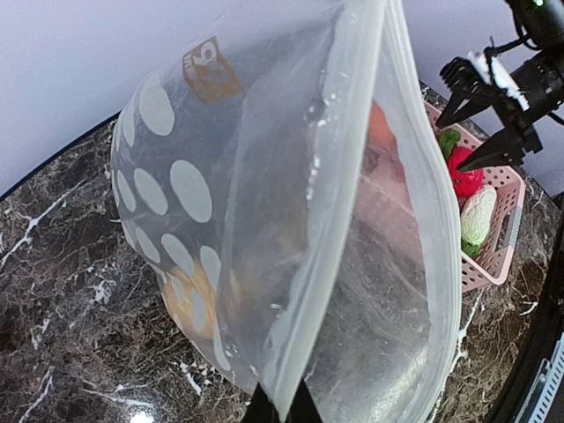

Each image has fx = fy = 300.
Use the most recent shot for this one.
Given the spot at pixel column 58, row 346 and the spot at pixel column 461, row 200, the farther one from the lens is the spot at pixel column 461, row 200.
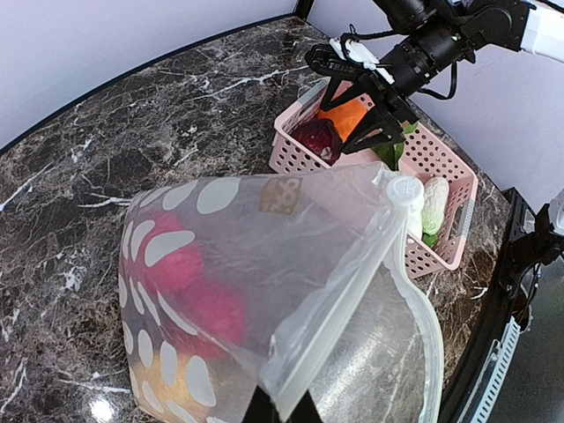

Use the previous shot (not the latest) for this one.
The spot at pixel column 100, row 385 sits 25.7 cm from the camera.
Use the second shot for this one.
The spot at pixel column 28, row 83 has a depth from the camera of 31.4 cm.
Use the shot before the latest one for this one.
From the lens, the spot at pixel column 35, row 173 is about 37.7 cm away.
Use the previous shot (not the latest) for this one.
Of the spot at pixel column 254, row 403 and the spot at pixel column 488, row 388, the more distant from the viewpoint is the spot at pixel column 488, row 388.
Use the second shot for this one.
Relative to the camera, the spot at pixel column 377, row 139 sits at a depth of 34.5 cm.
